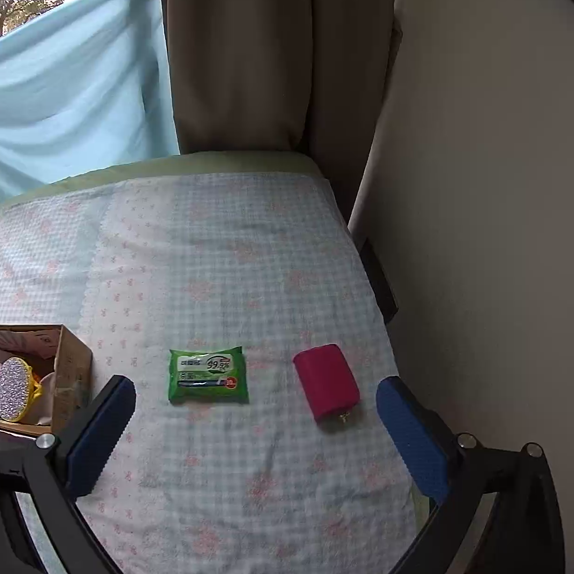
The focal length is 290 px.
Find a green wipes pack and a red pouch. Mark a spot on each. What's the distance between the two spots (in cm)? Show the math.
Green wipes pack: pixel (209, 376), depth ≈ 38.8 cm
Red pouch: pixel (326, 380), depth ≈ 37.0 cm
Gap in the image plane ≈ 16.0 cm
Depth gap = 38.8 − 37.0 = 1.8 cm
Total distance = √(gap in the image plane² + depth gap²) = √(16.0² + 1.8²) = 16.1 cm
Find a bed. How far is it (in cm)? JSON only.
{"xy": [253, 268], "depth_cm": 51.4}
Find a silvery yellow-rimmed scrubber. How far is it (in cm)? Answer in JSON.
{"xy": [16, 390], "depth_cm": 31.5}
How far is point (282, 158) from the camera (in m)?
0.726
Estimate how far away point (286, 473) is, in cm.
33.2
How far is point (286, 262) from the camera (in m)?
0.520
